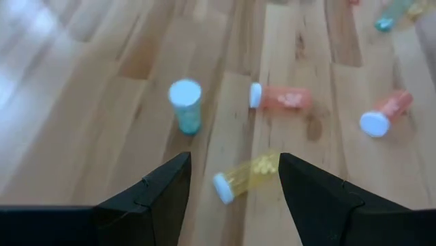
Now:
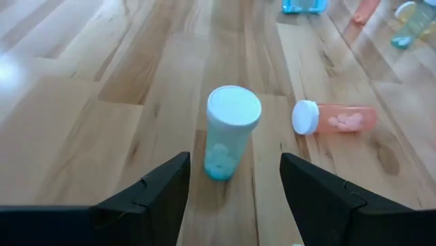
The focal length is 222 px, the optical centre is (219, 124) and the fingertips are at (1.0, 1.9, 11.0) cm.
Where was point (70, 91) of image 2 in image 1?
[99, 69]
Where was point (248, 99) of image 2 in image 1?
[192, 90]
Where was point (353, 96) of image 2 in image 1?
[310, 77]
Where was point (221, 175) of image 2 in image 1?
[189, 130]
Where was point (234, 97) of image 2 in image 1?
[185, 88]
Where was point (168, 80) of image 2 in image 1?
[165, 60]
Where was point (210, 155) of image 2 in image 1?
[182, 119]
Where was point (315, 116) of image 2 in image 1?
[259, 96]
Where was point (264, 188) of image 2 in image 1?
[217, 142]
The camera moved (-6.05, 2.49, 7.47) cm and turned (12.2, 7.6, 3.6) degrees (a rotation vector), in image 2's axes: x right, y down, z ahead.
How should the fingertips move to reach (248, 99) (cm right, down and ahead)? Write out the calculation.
In image 1: (192, 90)
Lens distortion: small
Corrected for the turn = (192, 90) rotated by (-12.2, -7.6, -3.6) degrees = (161, 140)
Parallax in x = 161 - 248 = -87 px
Pixels from centre = 161 - 219 = -58 px
Depth = (focal length · move right - pixels from centre · move ahead) / parallax = (222 · (-6.05) - (-58) · 7.47) / (-87) = (-1343.1 - (-433.26)) / (-87) = -909.84 / (-87) = 10.5 cm
Right of the camera = (x - centre x) · depth / focal length = (248 - 219) · 10.5 / 222 = 1.4 cm
Down from the camera = (y - centre y) · depth / focal length = (99 - 124) · 10.5 / 222 = -1.2 cm
From the fingertips = (right, down, depth) - fingertips = (1.4, -1.2, 10.5) - (1.0, 1.9, 11.0) = (0.4, -3.1, -0.5) cm
Is that point where the fingertips would close? no
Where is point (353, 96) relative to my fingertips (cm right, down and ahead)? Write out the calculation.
In image 1: (310, 77)
Lens distortion: small
Corrected for the turn = (310, 77) rotated by (-12.2, -7.6, -3.6) degrees = (274, 122)
Parallax in x = 274 - 353 = -79 px
Pixels from centre = 274 - 219 = 55 px
Depth = (focal length · move right - pixels from centre · move ahead) / parallax = (222 · (-6.05) - 55 · 7.47) / (-79) = (-1343.1 - 410.85) / (-79) = -1753.95 / (-79) = 22.2 cm
Right of the camera ≈ 13.6 cm
Down from the camera ≈ -2.9 cm
From the fingertips = (right, down, depth) - fingertips = (13.6, -2.9, 22.2) - (1.0, 1.9, 11.0) = (12.6, -4.8, 11.2) cm
Is that point where the fingertips would close? no
